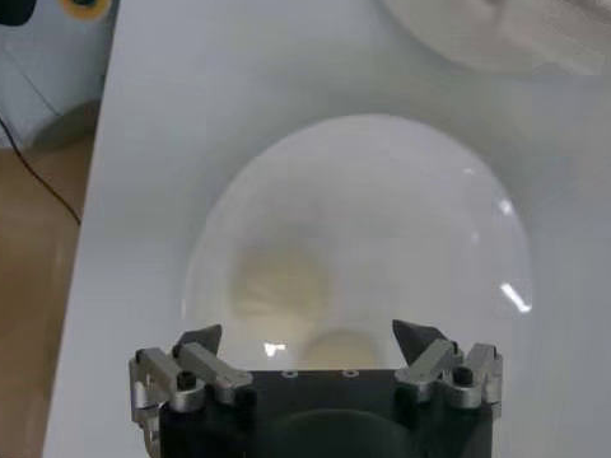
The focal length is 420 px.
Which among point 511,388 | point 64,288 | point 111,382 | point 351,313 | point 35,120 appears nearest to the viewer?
point 111,382

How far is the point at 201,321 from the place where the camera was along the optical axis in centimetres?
32.4

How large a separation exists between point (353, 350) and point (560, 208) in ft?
0.841

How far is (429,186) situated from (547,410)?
0.280m

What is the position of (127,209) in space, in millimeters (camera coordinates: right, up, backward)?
(-139, 15, -323)

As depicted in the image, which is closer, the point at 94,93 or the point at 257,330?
the point at 257,330

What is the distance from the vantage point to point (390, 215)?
37.5 cm

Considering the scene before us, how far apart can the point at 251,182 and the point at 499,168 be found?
244 mm

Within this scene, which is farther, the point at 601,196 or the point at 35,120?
the point at 35,120

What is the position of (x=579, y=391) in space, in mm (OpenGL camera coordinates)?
(295, -174, -454)

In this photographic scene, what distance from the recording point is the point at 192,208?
1.103 ft

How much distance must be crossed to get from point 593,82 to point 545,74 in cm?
5.8

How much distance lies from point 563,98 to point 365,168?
0.226m

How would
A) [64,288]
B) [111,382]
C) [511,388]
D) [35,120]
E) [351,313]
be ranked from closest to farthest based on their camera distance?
[111,382] → [351,313] → [511,388] → [35,120] → [64,288]

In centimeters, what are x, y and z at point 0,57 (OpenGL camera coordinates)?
(-55.9, 31.3, -74.5)

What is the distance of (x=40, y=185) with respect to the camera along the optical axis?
961mm

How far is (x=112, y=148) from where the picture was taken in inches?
12.52

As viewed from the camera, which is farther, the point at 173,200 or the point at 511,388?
the point at 511,388

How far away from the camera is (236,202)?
323 mm

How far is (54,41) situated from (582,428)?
3.288ft

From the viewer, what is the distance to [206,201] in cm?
33.9

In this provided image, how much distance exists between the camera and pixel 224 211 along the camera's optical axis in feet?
1.046

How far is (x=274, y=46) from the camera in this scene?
0.345m
